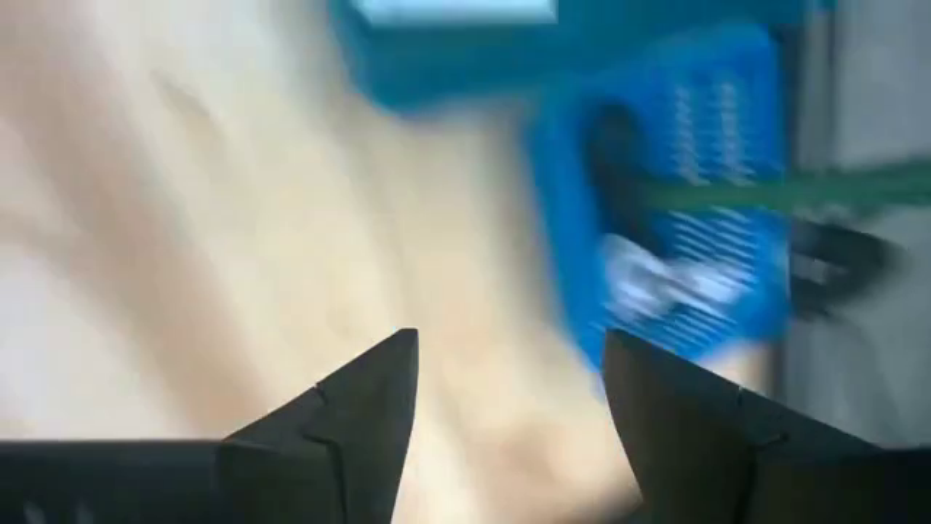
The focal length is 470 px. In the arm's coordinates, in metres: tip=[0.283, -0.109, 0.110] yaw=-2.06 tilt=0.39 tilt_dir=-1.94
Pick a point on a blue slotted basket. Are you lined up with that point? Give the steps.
Blue slotted basket: pixel (700, 85)
Going straight down, the gripper lands at: (388, 228)
Gap right in the picture ≈ 0.141 m
Gap up in the picture ≈ 0.065 m
Picture right, in the arm's axes = (cos(yaw), sin(yaw)) = (cos(-2.06), sin(-2.06)) = (-0.470, -0.883)
Picture up, in the arm's axes = (-sin(yaw), cos(yaw)) = (0.883, -0.470)
Move = gap right × picture right + gap up × picture up = 0.141 × (-0.470, -0.883) + 0.065 × (0.883, -0.470) = (-0.009, -0.155) m
New position = tip + move = (0.283, -0.109) + (-0.009, -0.155) = (0.274, -0.264) m
Length of the move = √((-0.009)² + (-0.155)²) = 0.155 m
Lined up (within 0.02 m)? 0.155 ≥ 0.02, so no
